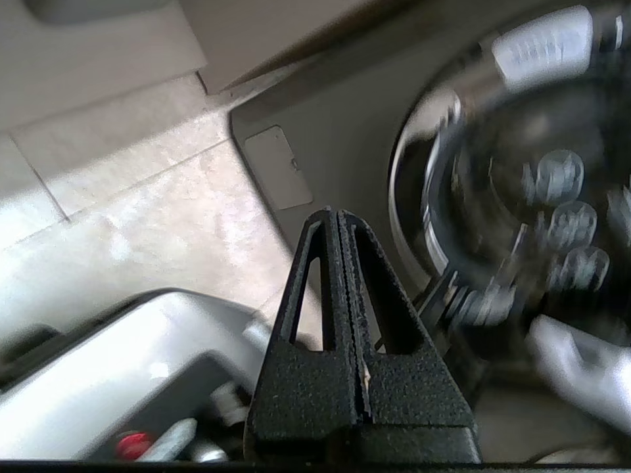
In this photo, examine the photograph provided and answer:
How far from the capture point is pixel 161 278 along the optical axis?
0.754 m

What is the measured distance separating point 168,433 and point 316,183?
0.488m

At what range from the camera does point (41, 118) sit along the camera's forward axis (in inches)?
25.62

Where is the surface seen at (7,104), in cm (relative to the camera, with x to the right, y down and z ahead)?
(-46.1, -19.9, 61.8)

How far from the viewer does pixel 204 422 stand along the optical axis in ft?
1.670

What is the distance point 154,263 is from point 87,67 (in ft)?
1.161

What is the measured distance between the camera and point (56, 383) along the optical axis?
1.329ft

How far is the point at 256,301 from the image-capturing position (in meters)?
0.907

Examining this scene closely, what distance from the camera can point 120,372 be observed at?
451mm

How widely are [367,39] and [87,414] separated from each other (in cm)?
61.4

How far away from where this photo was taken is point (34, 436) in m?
0.383

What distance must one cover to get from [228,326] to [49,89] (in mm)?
488

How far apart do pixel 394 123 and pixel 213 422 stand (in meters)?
0.500

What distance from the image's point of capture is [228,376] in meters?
0.544

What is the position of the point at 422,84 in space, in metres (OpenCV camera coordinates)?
(0.152, -0.218, 0.618)

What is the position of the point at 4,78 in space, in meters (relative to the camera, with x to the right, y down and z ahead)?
(-0.467, -0.238, 0.619)

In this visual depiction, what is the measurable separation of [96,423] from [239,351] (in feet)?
0.597

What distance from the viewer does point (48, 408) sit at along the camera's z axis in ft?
1.300
